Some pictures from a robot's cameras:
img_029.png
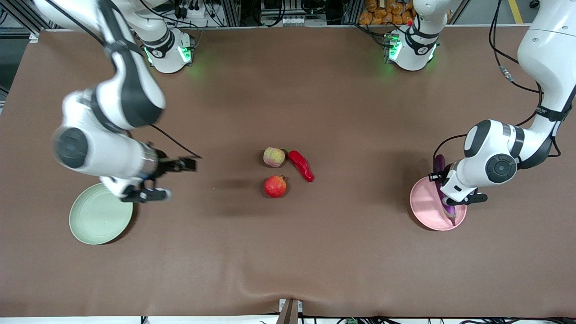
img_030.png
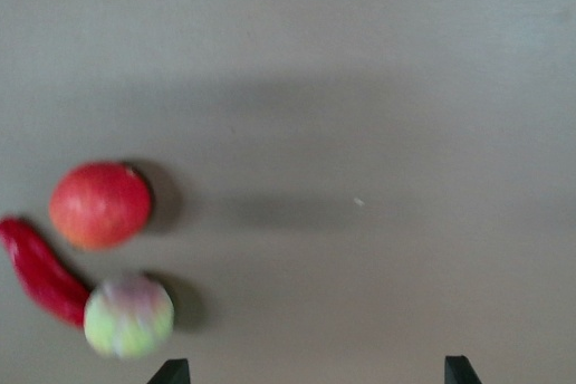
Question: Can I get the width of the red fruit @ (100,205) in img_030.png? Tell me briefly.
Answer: 3.2 in

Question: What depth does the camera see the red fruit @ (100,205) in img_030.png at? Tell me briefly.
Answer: 13.9 in.

